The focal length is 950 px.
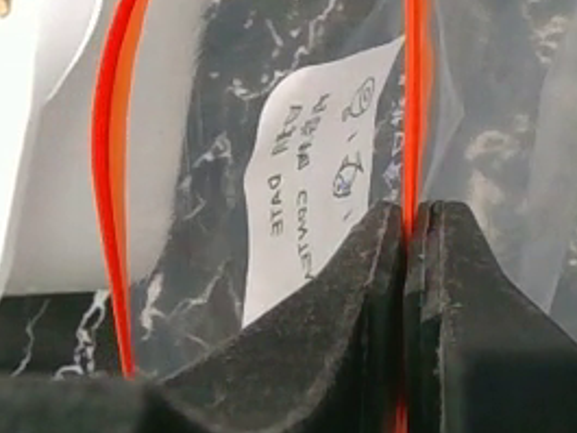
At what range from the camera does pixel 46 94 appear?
0.395 m

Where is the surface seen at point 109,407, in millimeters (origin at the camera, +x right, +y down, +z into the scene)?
(-7, 7, 40)

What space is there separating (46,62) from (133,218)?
4.48 inches

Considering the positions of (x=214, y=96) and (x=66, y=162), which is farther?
(x=214, y=96)

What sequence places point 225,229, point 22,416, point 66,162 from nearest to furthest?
point 22,416, point 66,162, point 225,229

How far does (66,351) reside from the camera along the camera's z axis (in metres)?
0.550

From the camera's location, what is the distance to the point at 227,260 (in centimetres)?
50.4

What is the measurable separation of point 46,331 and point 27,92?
8.07 inches

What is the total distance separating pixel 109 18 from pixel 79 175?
0.071m

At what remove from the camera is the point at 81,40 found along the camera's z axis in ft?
1.356

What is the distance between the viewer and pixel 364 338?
0.324 feet

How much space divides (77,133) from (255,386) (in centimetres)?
35.7

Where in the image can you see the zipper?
(410, 16)

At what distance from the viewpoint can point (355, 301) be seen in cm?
10.5

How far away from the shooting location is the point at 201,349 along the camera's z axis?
509 mm

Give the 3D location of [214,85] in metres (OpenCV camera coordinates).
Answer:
(-0.038, -0.071, 0.522)

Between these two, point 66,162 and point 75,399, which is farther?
point 66,162

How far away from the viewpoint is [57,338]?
55.3 cm
